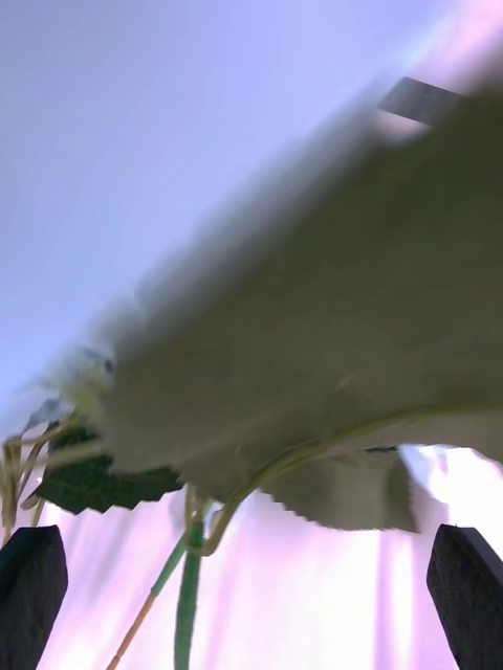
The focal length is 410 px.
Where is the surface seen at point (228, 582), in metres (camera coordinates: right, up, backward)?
(-0.009, -0.112, -0.184)

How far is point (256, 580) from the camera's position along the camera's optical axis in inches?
7.36

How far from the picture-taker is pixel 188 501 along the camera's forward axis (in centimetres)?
19.6

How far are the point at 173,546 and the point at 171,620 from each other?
0.028 m

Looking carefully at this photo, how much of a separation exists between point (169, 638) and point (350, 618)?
82 millimetres

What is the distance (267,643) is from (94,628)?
74 mm

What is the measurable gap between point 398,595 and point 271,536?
0.067 metres

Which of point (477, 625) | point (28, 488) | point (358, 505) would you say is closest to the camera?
point (477, 625)

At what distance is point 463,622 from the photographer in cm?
8.8

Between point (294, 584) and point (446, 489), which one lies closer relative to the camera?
point (294, 584)

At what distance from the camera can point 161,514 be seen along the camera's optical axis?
7.53 inches

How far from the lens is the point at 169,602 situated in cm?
17.7

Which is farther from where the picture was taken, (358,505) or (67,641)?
(358,505)

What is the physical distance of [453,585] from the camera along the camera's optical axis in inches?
3.58

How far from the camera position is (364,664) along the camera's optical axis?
0.180m

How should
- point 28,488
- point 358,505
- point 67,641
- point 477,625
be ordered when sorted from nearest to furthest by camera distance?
point 477,625 → point 67,641 → point 28,488 → point 358,505

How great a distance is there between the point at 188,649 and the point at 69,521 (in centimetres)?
7.4

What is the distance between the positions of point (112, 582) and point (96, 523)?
0.083ft

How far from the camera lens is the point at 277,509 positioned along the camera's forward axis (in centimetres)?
20.3

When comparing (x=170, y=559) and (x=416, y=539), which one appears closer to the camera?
(x=170, y=559)

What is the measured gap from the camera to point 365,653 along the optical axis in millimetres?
182

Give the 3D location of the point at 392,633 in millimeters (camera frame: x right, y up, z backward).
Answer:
(66, -139, -188)

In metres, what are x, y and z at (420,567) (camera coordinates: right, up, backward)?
(0.085, -0.116, -0.201)
